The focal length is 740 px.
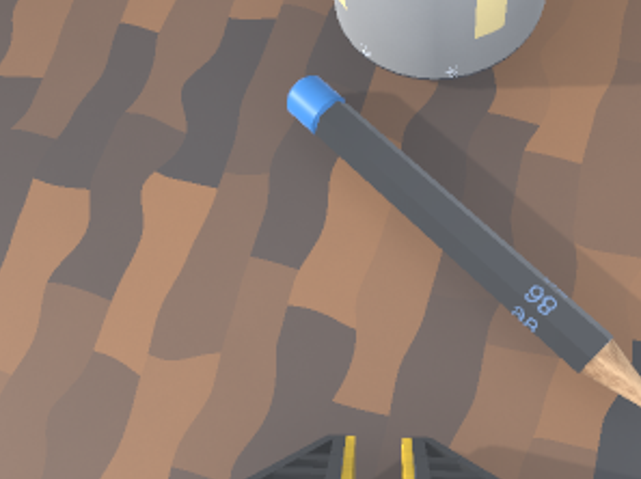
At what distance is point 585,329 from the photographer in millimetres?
146

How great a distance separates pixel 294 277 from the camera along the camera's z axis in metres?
0.171

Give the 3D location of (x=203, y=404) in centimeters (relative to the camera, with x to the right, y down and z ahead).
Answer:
(-2.5, 3.6, 16.3)

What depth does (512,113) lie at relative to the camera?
178 mm

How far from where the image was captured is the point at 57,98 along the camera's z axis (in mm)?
201

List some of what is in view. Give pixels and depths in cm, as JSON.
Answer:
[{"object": "pencil", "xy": [469, 242], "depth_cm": 15.7}]

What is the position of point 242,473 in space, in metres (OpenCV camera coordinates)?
(-0.016, 0.049, 0.156)

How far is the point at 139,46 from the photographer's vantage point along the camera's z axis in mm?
203

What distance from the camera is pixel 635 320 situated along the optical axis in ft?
0.508

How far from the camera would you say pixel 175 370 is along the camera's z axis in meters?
0.167

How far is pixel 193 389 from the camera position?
16.5cm
